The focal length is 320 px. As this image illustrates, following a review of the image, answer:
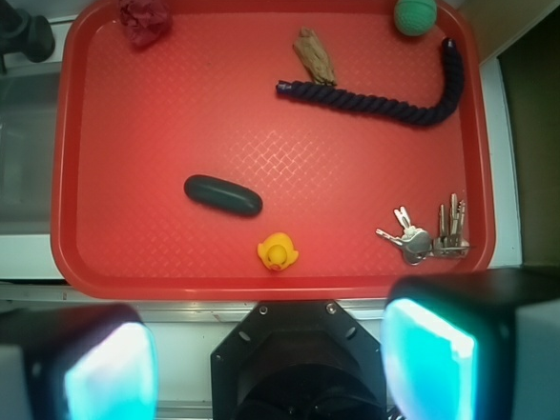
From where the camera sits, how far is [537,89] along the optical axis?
11.09 inches

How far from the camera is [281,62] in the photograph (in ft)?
1.029

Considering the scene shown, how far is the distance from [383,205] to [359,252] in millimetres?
51

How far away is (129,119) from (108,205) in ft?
0.285

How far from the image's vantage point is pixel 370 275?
0.971 ft

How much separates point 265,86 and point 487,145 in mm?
222

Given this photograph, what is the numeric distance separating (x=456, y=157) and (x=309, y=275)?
0.612ft

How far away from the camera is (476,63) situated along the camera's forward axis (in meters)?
0.311

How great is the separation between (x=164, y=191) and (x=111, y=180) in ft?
0.178

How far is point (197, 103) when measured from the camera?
1.006 ft

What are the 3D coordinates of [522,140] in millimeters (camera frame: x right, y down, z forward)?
(246, -71, 307)

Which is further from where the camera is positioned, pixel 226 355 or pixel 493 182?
pixel 493 182

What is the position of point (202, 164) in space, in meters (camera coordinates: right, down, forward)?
(-0.074, -0.044, 0.301)

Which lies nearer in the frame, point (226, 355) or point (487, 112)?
point (226, 355)

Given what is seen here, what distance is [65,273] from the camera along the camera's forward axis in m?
0.275

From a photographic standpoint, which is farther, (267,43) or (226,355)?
(267,43)

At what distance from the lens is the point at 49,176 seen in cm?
29.7

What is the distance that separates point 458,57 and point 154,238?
352 mm

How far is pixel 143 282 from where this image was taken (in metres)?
0.283

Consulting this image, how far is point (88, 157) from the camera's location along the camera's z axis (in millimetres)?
298

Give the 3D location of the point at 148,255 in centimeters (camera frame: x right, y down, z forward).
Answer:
(-12.4, 4.3, 29.1)
